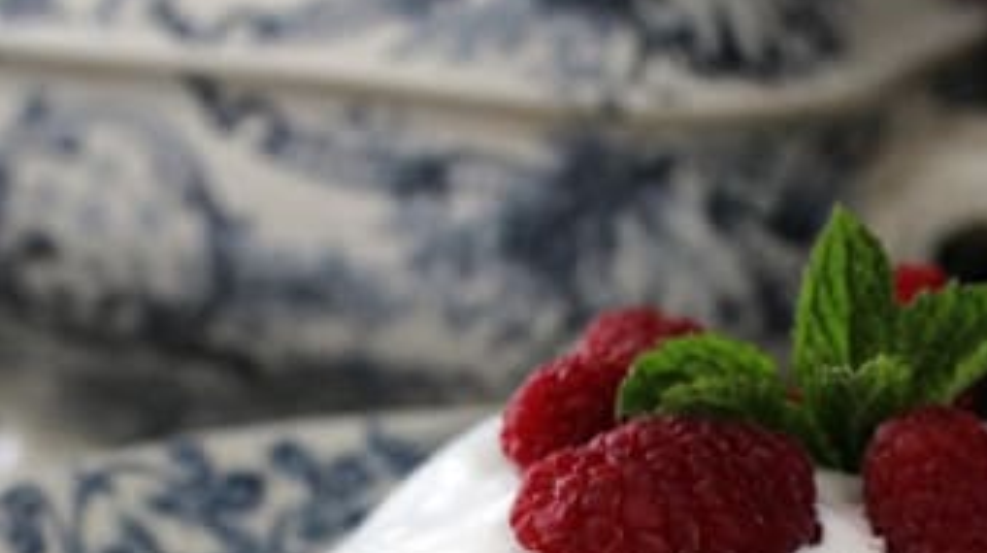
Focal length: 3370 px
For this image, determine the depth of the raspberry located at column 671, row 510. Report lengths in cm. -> 26.1 cm
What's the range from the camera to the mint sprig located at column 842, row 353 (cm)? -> 28.7 cm
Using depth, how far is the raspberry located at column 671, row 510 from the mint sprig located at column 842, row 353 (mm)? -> 34 mm
